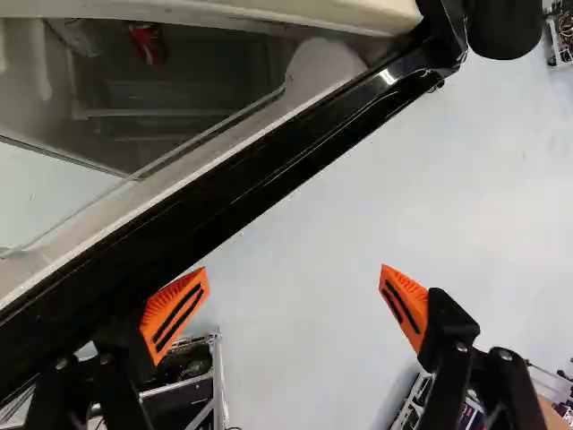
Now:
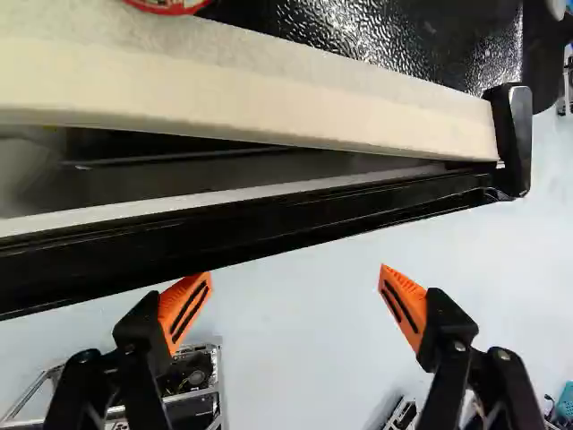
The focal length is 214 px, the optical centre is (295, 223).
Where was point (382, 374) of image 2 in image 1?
[395, 352]
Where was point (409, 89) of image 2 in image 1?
out of view
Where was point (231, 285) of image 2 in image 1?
[223, 273]
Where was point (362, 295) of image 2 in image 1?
[363, 272]
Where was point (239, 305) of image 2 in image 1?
[234, 292]
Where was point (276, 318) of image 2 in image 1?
[274, 303]
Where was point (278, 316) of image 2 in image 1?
[277, 301]
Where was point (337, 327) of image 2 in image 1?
[341, 307]
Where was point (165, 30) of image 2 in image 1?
out of view
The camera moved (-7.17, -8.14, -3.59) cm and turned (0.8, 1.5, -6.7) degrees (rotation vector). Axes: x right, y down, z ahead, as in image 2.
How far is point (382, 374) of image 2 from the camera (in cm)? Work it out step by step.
In image 1: (395, 352)
Lens distortion: small
Without the rotation = (395, 352) rotated by (-0.8, -1.5, 6.7) degrees = (373, 365)
Parallax in x = 373 − 382 = -9 px, too small to triangulate
Depth ≈ 129.9 cm
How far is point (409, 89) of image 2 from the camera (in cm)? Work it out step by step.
In image 1: out of view, so can't triangulate
Depth ≈ 14.6 cm
